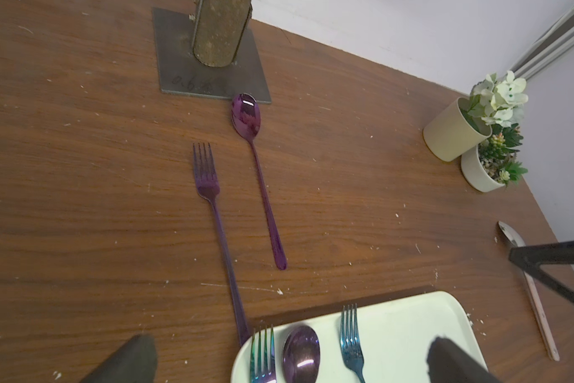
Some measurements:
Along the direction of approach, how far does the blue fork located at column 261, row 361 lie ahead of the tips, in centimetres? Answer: 9.6
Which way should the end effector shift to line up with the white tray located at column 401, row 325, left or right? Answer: right
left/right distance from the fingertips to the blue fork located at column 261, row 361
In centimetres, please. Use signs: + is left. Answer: 2.5
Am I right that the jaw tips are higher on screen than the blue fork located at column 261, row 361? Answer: yes
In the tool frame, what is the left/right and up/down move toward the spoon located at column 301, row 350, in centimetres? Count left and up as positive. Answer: -1.1, -15.9
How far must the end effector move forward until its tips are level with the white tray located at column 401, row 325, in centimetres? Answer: 17.7
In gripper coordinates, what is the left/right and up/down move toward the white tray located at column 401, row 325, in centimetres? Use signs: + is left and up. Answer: -14.0, -22.0
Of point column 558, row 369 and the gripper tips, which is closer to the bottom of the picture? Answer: point column 558, row 369
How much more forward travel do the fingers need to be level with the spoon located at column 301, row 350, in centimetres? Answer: 10.6
